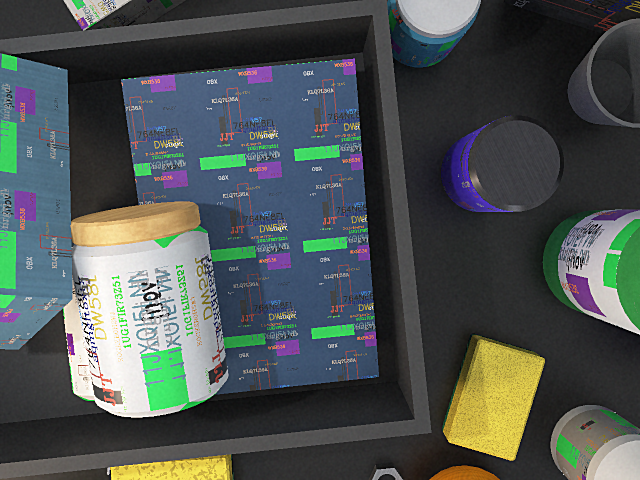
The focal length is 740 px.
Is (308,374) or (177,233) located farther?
(308,374)

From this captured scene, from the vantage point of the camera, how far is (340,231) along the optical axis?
0.537 metres

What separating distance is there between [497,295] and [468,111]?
158mm

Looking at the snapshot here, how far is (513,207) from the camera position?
1.653ft

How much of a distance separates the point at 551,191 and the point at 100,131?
1.202 ft

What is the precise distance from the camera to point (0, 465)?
0.511 m

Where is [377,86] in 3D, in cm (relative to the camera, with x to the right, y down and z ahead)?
(4.1, -10.8, 52.0)

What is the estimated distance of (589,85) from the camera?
0.544 meters

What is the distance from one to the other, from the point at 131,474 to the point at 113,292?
23.1cm

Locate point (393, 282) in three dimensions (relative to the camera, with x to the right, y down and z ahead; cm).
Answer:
(5.6, 3.2, 56.1)

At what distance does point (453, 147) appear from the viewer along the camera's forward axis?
59.3cm

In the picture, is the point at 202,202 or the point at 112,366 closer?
the point at 112,366

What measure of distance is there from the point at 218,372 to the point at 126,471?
0.610 ft

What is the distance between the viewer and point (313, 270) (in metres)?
0.541

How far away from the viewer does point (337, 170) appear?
0.528 m

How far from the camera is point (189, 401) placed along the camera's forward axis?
1.522ft
